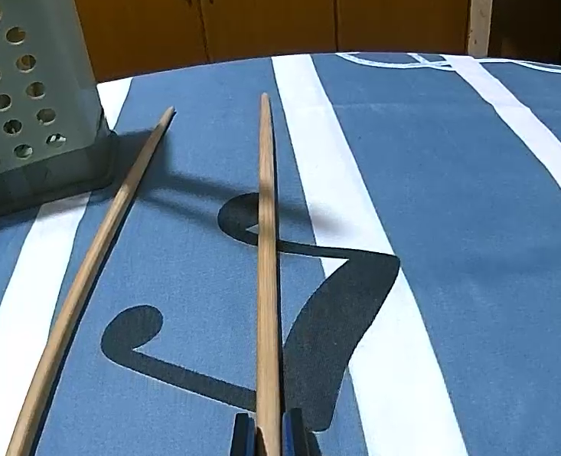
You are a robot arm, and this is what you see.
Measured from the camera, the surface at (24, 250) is 20.0 centimetres away.
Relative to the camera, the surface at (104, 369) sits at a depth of 14.7 centimetres.
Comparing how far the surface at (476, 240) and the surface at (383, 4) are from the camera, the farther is the surface at (383, 4).
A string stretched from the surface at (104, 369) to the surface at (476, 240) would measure 15.2 centimetres.
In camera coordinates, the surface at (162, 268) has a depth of 18.2 centimetres.
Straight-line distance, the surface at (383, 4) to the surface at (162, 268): 135.9 centimetres.
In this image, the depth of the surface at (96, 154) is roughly 22.8 centimetres.
